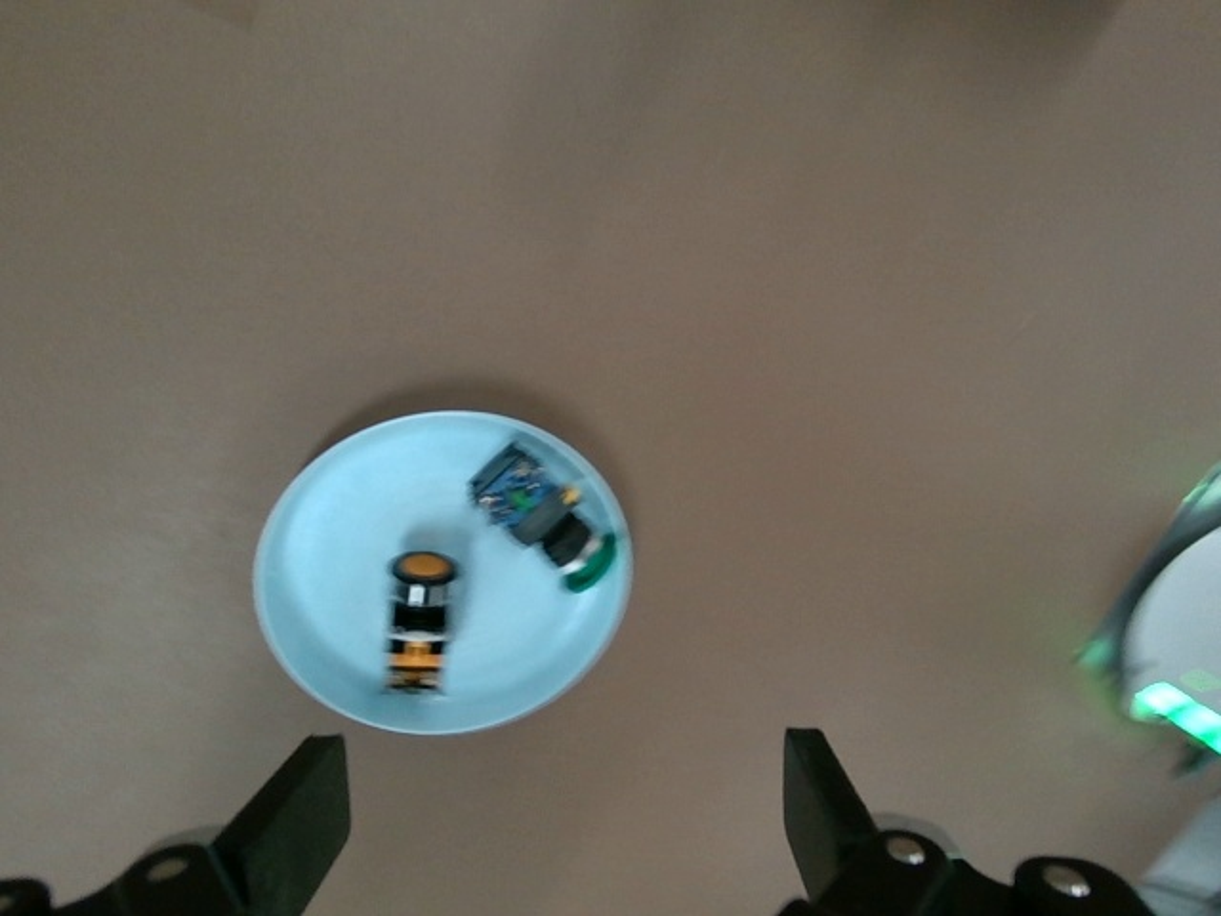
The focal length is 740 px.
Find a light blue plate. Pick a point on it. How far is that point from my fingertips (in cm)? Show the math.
Where the fingertips would meet: pixel (570, 746), depth ≈ 16.4 cm
Light blue plate: pixel (384, 495), depth ≈ 37.2 cm
Forward = object depth - fingertip depth = 37.2 - 16.4 = 20.8 cm
Right of the fingertips ≈ -10.6 cm
Down from the fingertips ≈ -4.8 cm
Total distance = sqrt(forward^2 + right^2 + down^2) = sqrt(20.8^2 + (-10.6)^2 + (-4.8)^2) = 23.8 cm
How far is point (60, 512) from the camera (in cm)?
33.9
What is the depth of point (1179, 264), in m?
0.44
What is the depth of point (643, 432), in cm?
39.7
